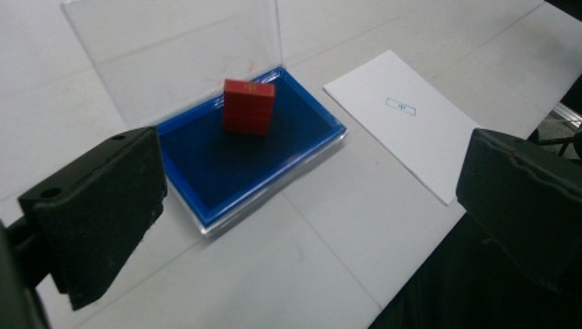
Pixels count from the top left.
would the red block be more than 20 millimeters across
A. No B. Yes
B. Yes
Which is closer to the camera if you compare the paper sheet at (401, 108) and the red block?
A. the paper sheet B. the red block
B. the red block
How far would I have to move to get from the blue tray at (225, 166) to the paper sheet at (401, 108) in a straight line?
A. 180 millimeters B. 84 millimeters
A. 180 millimeters
